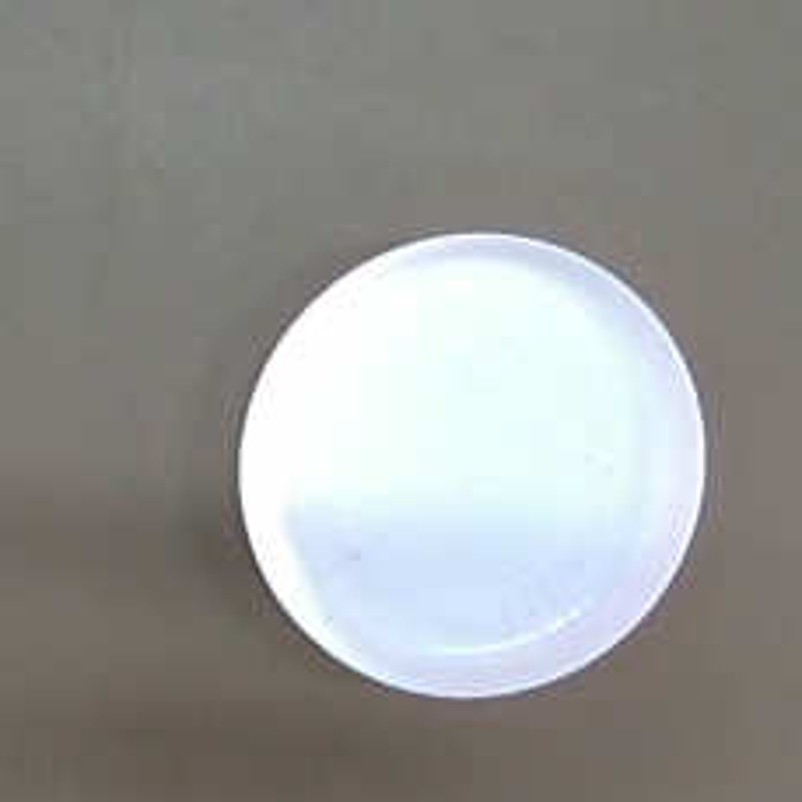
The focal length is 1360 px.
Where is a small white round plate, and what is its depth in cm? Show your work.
Pixel: (471, 429)
Edge pixels: (263, 570), (679, 362)
Size in the image = √((679 - 263)² + (570 - 362)²) = 465 px
Actual size ≈ 18.4 cm
Distance = focal length · actual size / size in the image = 1360 · 18.4 / 465 = 53.8 cm
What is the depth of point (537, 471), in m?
0.55
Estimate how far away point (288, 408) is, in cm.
53.7
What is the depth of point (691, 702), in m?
0.58
